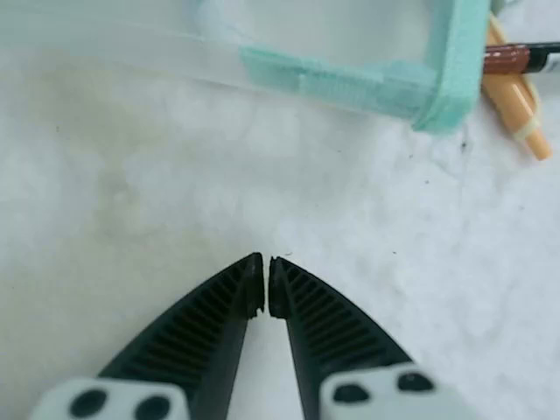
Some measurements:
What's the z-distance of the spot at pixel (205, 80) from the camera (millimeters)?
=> 148 millimeters
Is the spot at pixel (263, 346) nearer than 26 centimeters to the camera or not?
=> yes
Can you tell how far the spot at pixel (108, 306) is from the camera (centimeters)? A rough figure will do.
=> 14 centimeters
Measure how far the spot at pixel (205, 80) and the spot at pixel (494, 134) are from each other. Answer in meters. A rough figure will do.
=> 0.11 meters
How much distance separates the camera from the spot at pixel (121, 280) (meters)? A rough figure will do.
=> 0.14 meters
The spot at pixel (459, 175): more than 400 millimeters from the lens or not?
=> no
